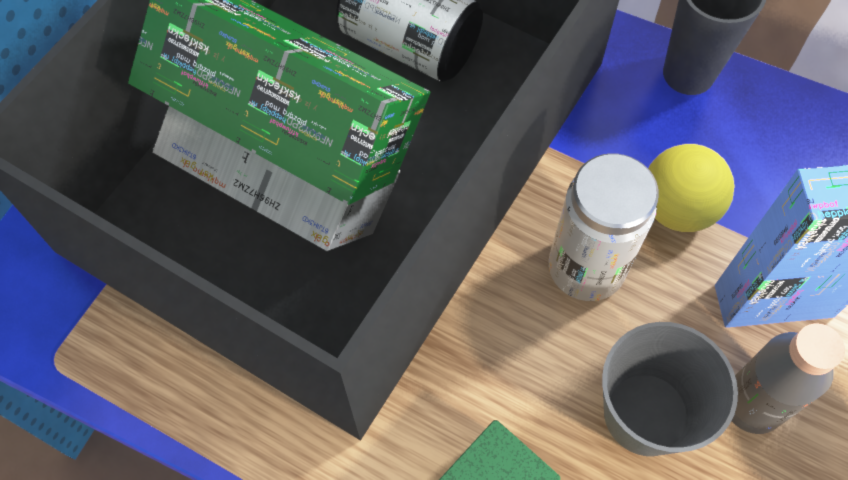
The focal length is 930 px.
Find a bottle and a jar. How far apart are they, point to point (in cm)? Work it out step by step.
Bottle: pixel (786, 377), depth ~ 60.4 cm
Jar: pixel (602, 226), depth ~ 62.4 cm
Difference across the image ~ 15.2 cm
Depth difference = 62.4 - 60.4 = 2.0 cm
Distance = sqrt(difference across the image**2 + depth difference**2) = sqrt(15.2**2 + 2.0**2) = 15.3 cm
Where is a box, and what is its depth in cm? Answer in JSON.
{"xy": [793, 255], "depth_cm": 60.6}
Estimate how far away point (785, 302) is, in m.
0.69
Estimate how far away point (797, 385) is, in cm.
60.2
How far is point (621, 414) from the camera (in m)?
0.70
